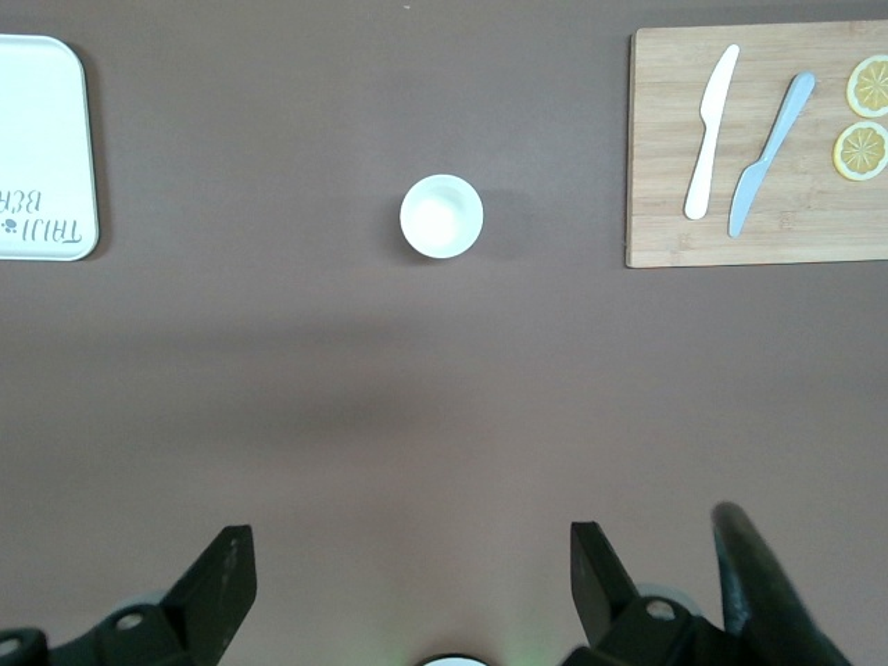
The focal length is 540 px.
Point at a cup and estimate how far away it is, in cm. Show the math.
Position in the image: (440, 215)
Opposite edges: (411, 246), (471, 186)
Size in pixels = √((471 - 411)² + (246 - 186)²) = 85 px
Physical size ≈ 7.9 cm
Distance = focal length × physical size / size in pixels = 540 × 7.9 / 85 = 50.2 cm
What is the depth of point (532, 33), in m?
0.545
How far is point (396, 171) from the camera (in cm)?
56.7
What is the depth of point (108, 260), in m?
0.579
